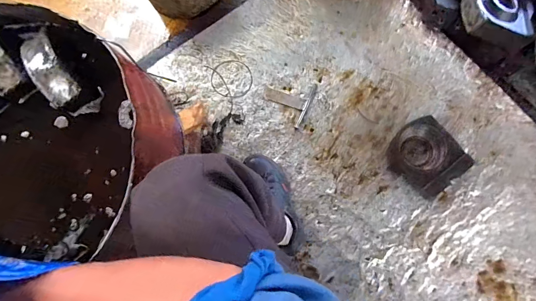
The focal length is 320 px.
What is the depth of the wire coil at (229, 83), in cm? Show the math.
Opposite edges: (218, 62), (233, 113)
Actual size parallel to the image plane ≈ 15.6 cm
Size in the image = √((233 − 218)² + (113 − 62)²) = 53 px
Distance from the camera = focal length × actual size / size in the image = 320 × 15.6 / 53 = 94.2 cm
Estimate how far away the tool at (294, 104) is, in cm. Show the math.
Opposite edges: (264, 91), (317, 91)
Actual size parallel to the image plane ≈ 15.6 cm
Size in the image = 317 − 264 = 53 px
Distance from the camera = focal length × actual size / size in the image = 320 × 15.6 / 53 = 94.2 cm
